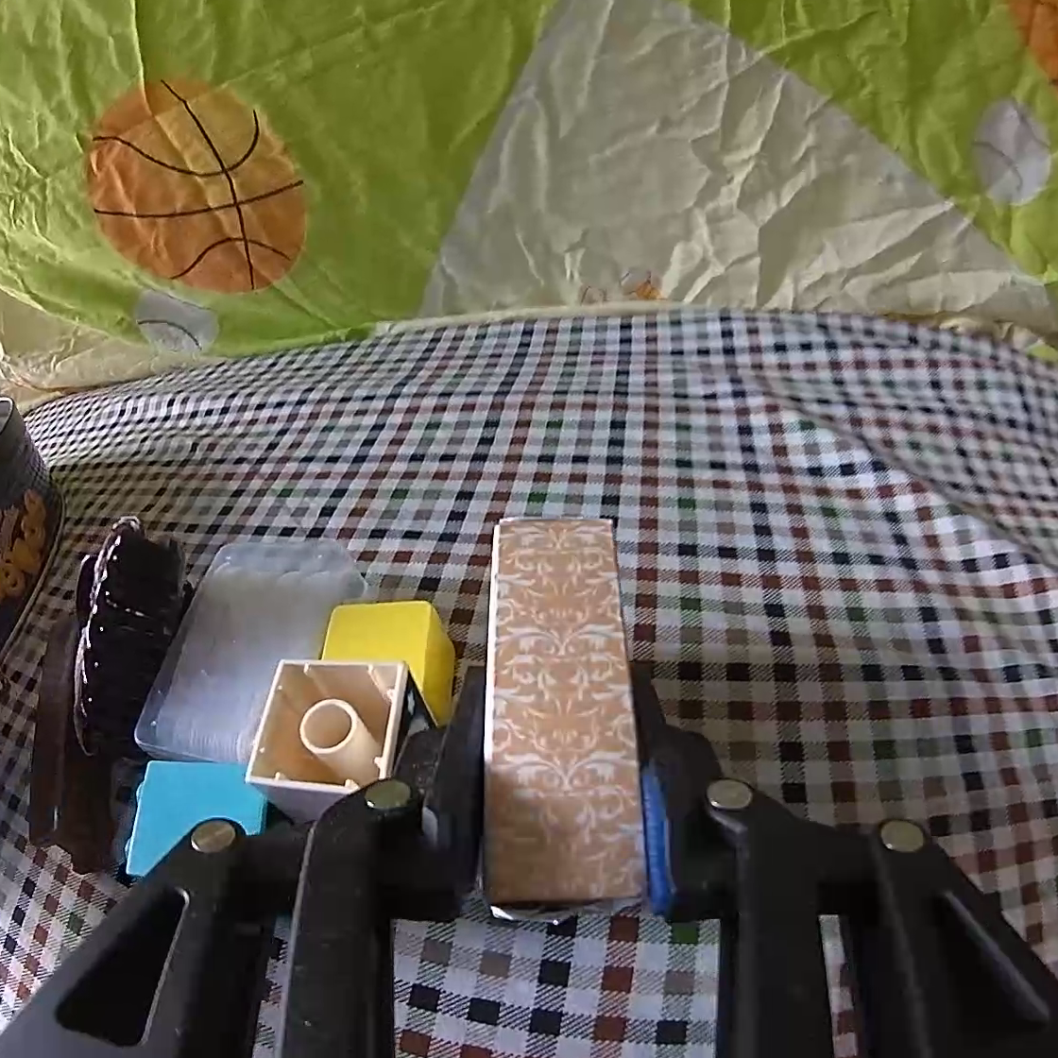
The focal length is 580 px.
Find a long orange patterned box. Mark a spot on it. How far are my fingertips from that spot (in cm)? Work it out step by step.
Where the fingertips would meet: pixel (556, 693), depth ~ 12.9 cm
Long orange patterned box: pixel (557, 747), depth ~ 8.9 cm
Ahead = object depth - fingertip depth = 8.9 - 12.9 = -4.0 cm
Right of the fingertips ~ 0.0 cm
Down from the fingertips ~ -0.2 cm
Straight-line distance = sqrt(ahead**2 + right**2 + down**2) = sqrt((-4.0)**2 + 0.0**2 + (-0.2)**2) = 4.0 cm
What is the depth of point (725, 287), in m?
0.305
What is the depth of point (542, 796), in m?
0.083
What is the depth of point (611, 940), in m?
0.107
